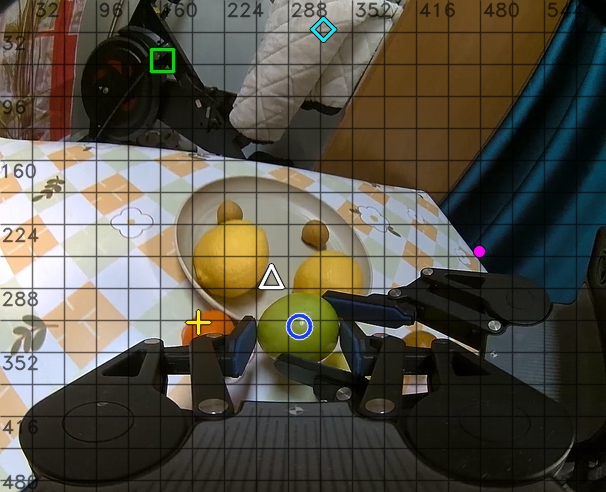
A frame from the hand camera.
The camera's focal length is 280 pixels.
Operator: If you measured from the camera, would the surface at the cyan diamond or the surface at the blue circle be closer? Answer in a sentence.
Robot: Looking at the surface at the cyan diamond and the surface at the blue circle, the camera sits closer to the surface at the blue circle.
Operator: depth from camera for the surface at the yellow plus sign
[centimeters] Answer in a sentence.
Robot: The z-distance from the camera to the surface at the yellow plus sign is 17.4 cm.
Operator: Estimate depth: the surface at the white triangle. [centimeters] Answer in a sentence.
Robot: Relative to the camera, the surface at the white triangle sits at a depth of 25.9 cm.
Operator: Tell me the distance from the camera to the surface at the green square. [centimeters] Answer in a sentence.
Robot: From where the picture was taken, the surface at the green square is about 74.5 cm away.
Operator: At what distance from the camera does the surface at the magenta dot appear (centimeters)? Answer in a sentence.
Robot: Along the camera's viewing axis, the surface at the magenta dot is 56.3 cm out.
